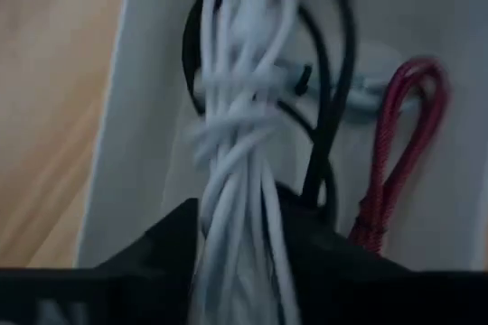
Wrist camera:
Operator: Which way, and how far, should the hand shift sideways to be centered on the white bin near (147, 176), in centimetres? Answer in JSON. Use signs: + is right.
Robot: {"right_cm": -4.5}
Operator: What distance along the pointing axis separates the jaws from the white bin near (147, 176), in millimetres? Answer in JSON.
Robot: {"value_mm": 54}
